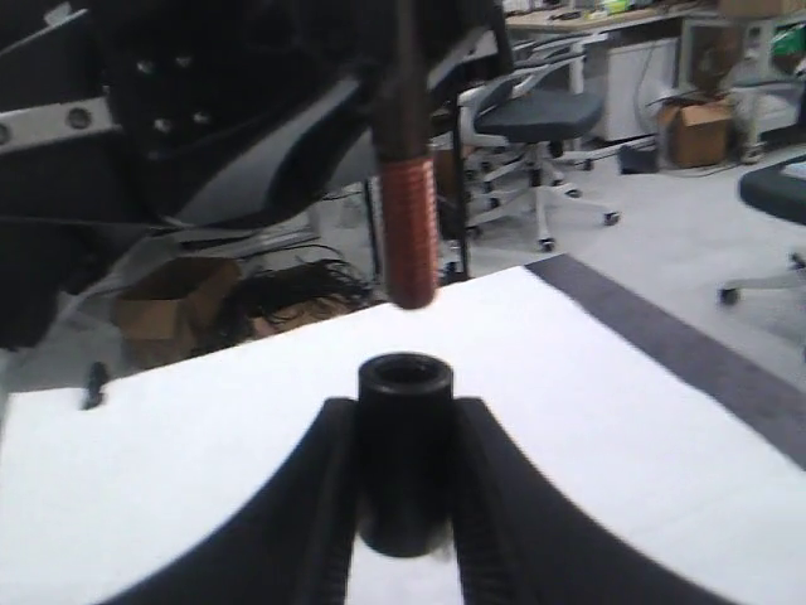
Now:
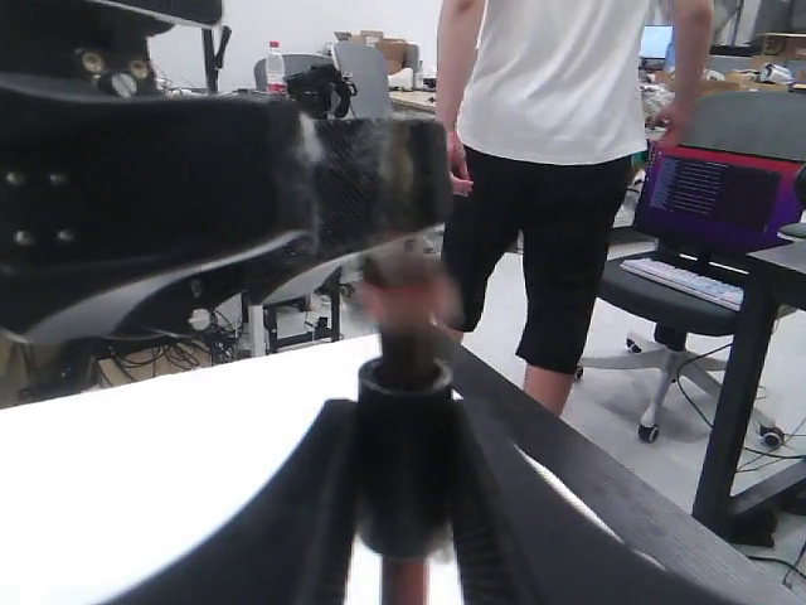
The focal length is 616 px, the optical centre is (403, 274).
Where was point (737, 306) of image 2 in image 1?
out of view
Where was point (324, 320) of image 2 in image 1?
[453, 265]
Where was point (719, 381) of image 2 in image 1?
out of view
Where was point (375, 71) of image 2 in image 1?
out of view
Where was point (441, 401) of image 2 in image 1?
on the gripper
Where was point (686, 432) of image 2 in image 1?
out of view
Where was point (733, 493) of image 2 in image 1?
out of view
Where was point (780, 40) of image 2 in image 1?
out of view
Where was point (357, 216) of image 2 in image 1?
moved
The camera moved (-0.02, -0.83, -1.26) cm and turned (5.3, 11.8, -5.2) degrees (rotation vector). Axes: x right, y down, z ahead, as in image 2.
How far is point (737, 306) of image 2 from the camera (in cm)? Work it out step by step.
In image 1: out of view, so can't triangulate
Depth by eye ≈ 163.4 cm
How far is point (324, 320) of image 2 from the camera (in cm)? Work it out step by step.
In image 1: (453, 265)
Lens distortion: small
Without the rotation = (453, 265) rotated by (-5.3, -11.8, 5.2) degrees = (324, 321)
Disparity in y = 321 - 320 = 1 px, too small to triangulate
Depth by eye ≈ 240.5 cm
